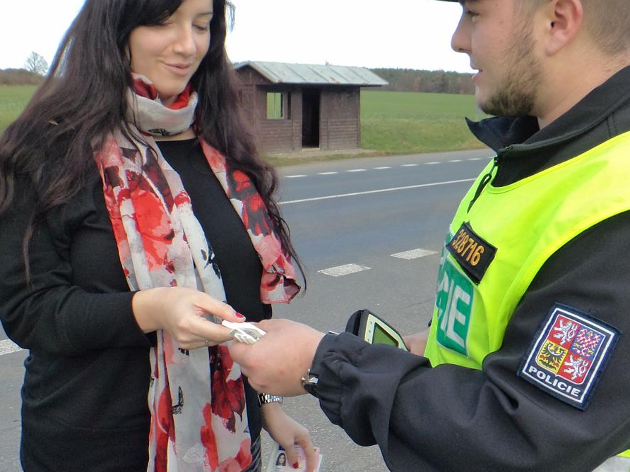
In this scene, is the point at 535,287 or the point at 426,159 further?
the point at 426,159

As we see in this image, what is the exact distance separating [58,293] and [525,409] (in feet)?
3.51

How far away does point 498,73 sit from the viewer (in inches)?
52.1

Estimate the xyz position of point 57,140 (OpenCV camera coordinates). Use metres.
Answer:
(-0.61, -0.23, 1.69)

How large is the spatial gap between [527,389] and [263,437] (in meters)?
2.74

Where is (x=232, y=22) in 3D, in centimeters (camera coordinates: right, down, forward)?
(-24, -62, 208)

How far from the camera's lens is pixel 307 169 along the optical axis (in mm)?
17525

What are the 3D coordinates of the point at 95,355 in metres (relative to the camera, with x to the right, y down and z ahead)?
(-0.51, 0.28, 1.71)

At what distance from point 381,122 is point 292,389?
107ft

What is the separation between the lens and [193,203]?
6.14 feet

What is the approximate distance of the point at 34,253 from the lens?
165 cm

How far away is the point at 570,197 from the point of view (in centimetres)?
110

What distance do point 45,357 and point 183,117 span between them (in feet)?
2.26

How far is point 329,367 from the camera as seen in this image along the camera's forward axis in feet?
4.08

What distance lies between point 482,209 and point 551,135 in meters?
0.18

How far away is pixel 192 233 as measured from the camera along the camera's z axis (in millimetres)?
1751

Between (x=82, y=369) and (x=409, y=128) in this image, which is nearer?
(x=82, y=369)

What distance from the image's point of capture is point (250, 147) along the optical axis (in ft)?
6.85

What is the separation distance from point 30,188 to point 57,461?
64 centimetres

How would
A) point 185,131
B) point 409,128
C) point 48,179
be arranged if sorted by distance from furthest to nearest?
point 409,128, point 185,131, point 48,179

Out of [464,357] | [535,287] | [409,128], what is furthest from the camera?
[409,128]

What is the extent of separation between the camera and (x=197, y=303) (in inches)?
60.3
